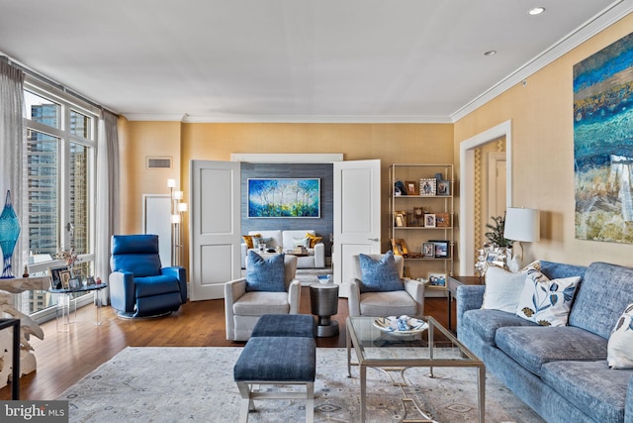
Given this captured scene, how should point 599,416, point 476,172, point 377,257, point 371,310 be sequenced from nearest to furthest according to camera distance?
point 599,416 < point 371,310 < point 377,257 < point 476,172

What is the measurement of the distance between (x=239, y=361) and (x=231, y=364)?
1161 mm

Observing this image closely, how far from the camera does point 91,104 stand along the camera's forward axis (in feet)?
17.7

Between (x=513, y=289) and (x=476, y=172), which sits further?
(x=476, y=172)

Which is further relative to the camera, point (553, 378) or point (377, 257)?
point (377, 257)

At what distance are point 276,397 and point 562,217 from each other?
9.44 ft

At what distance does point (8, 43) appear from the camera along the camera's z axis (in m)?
3.50

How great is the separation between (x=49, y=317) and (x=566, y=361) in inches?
204

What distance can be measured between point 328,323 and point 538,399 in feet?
7.39

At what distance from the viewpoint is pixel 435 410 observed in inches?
101

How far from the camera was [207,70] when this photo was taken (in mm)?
4219

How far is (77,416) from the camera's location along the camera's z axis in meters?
2.48

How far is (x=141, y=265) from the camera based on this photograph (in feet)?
16.8

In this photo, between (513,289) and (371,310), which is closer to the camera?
(513,289)

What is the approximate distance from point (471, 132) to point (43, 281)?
208 inches

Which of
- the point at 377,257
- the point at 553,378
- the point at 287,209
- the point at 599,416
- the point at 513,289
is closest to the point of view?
the point at 599,416

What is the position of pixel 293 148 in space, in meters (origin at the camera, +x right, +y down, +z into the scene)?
(-0.37, -1.00, 6.27)

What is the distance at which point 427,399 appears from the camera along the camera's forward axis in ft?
8.91

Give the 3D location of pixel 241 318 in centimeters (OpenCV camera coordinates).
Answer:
(-74, 105, 391)

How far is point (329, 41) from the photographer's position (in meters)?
3.48

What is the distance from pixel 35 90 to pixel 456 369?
16.8 feet

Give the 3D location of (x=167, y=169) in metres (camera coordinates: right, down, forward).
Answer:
(-2.27, -0.63, 6.06)

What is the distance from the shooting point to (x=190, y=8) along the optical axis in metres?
2.92
